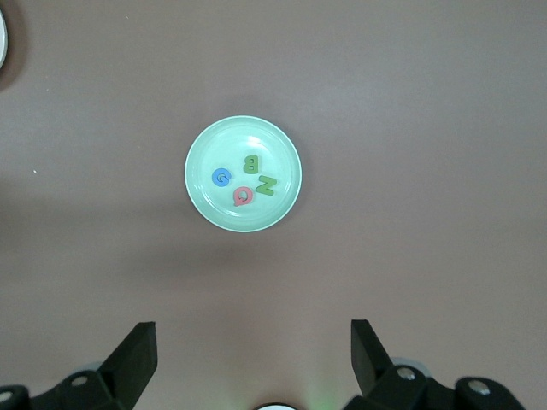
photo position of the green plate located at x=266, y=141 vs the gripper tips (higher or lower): Higher.
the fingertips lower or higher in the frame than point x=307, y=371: Higher.
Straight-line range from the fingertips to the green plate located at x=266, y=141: 17 inches.
